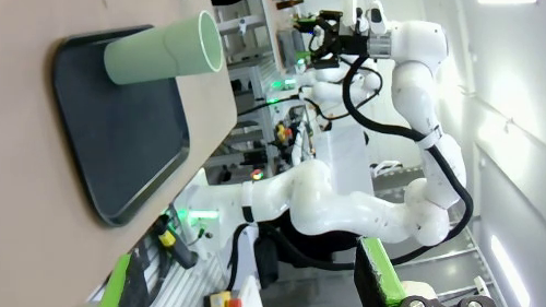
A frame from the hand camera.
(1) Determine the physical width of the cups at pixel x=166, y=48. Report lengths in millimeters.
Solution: 73
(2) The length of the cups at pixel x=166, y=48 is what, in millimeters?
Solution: 176
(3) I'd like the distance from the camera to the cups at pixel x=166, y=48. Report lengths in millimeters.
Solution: 522
